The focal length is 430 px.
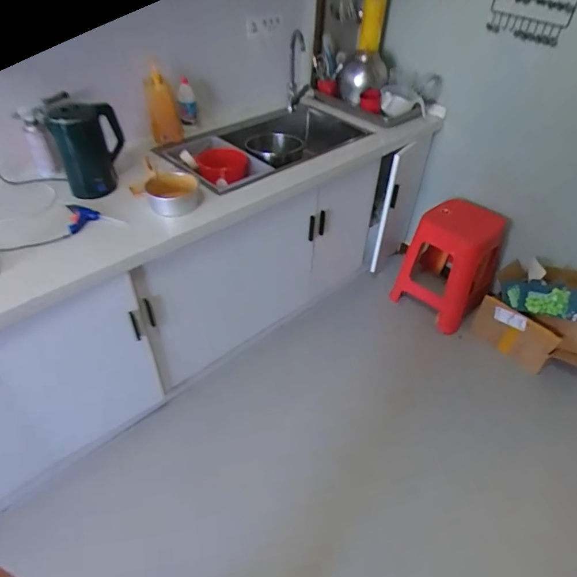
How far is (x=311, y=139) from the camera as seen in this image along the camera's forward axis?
1.883 meters

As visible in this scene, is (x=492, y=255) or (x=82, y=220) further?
(x=492, y=255)

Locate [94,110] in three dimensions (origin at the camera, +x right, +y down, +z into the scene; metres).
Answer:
(-0.545, -0.499, 1.206)

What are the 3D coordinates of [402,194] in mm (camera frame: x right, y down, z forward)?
(529, -436, 1988)

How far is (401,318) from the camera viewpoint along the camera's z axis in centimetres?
211.6

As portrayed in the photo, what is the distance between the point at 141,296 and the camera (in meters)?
1.234

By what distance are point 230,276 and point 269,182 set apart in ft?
1.176

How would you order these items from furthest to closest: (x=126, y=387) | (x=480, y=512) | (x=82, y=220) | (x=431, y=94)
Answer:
(x=431, y=94) → (x=480, y=512) → (x=126, y=387) → (x=82, y=220)

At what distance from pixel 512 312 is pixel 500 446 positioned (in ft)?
1.819

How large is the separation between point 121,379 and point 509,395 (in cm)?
156.9

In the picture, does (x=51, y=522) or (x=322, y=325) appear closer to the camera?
(x=51, y=522)

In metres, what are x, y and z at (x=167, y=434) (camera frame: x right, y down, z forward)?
(-0.462, 0.559, 1.644)

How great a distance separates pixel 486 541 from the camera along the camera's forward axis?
1.561 metres

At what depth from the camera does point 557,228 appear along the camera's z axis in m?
1.808

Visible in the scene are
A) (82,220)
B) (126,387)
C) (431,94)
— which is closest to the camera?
(82,220)

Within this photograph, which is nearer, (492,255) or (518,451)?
(518,451)

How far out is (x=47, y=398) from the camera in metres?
1.358

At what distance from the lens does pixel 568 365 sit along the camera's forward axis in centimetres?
181.2

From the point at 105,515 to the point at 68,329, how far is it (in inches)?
29.80

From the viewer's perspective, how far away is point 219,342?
1745 millimetres

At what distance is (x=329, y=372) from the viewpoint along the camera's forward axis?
2.134 metres

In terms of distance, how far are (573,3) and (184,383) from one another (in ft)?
6.518

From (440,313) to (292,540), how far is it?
46.59 inches
